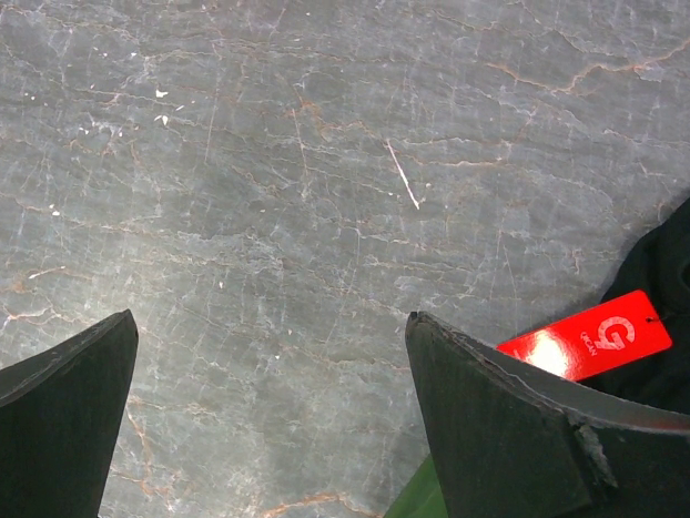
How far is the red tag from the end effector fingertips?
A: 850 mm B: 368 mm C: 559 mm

B: 368 mm

